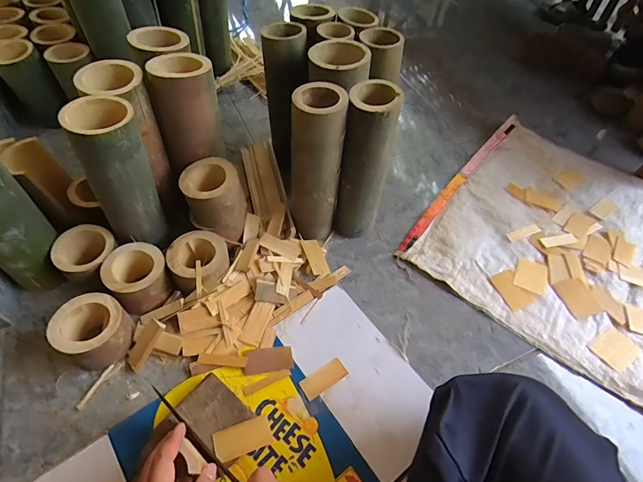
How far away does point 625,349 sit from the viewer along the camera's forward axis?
2.000 feet

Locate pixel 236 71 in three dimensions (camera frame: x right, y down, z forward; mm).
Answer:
(-232, -462, 1002)

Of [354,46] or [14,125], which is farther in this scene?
[14,125]

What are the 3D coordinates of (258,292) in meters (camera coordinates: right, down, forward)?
(-0.103, 0.084, 0.603)

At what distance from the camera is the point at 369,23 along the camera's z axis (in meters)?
0.69

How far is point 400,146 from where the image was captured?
0.93 m

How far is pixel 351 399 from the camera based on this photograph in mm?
539

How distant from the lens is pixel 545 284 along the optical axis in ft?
2.23

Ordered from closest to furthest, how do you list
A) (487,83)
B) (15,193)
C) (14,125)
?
(15,193), (14,125), (487,83)

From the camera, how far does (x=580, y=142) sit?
1.04 meters

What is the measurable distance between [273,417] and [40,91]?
81.9cm

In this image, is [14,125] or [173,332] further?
[14,125]

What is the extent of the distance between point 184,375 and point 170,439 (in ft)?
0.58

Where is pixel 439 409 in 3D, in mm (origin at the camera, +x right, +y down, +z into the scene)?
(138, 197, 431)

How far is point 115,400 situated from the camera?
1.711ft

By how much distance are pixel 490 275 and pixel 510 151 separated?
1.298 feet

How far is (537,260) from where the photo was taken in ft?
2.33

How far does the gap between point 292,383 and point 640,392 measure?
1.757 ft

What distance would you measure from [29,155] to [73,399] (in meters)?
0.39

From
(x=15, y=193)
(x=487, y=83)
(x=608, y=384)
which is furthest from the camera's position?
(x=487, y=83)

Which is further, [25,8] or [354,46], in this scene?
[25,8]

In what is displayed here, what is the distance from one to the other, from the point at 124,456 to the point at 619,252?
2.979 ft

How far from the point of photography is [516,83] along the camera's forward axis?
1.14 meters
